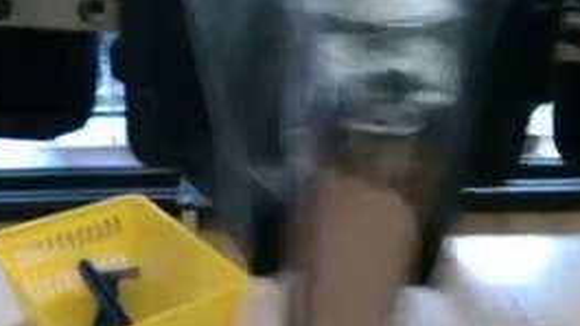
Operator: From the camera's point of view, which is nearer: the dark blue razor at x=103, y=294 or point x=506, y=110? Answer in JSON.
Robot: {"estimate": "point x=506, y=110"}
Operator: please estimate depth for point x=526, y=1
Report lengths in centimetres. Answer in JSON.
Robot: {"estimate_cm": 13.2}
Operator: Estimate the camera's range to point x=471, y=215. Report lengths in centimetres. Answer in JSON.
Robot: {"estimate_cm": 59.5}
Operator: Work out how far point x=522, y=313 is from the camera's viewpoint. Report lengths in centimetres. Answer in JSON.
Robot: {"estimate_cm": 46.2}
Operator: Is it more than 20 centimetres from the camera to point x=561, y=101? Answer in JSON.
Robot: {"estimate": false}
